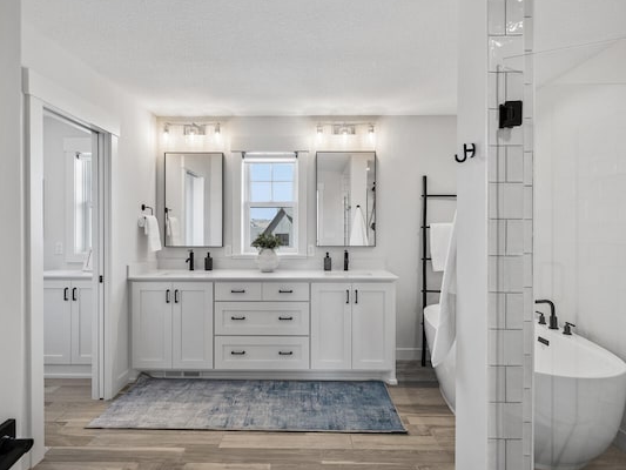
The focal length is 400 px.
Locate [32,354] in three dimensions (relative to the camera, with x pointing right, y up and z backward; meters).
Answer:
(-1.60, -0.68, -2.27)

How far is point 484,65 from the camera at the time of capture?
155cm

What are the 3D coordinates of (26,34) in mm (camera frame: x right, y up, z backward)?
(-1628, 1137, -2253)

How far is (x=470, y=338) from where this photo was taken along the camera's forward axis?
1.72m

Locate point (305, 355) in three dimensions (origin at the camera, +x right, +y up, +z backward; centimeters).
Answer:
(-6, -106, -353)

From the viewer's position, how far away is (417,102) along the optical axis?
371 cm

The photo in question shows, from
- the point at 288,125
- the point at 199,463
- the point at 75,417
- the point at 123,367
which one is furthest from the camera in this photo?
the point at 288,125

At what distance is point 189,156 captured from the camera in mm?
4133

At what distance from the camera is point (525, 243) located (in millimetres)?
1537

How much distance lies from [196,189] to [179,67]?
4.77 ft

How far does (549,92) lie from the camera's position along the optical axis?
1.48 meters

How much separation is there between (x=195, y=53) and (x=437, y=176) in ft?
8.53

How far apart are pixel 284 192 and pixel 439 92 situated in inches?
68.3

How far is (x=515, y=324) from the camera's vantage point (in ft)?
5.05

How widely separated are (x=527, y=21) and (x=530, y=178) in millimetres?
597

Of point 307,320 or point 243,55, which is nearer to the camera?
point 243,55

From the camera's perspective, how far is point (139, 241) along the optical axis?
371 centimetres

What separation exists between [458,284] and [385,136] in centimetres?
261

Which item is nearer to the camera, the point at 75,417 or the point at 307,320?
the point at 75,417

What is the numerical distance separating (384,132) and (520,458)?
10.6 ft

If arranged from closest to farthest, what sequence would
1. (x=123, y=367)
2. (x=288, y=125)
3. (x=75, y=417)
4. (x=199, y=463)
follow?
(x=199, y=463), (x=75, y=417), (x=123, y=367), (x=288, y=125)

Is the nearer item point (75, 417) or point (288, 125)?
point (75, 417)

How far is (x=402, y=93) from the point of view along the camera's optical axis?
137 inches
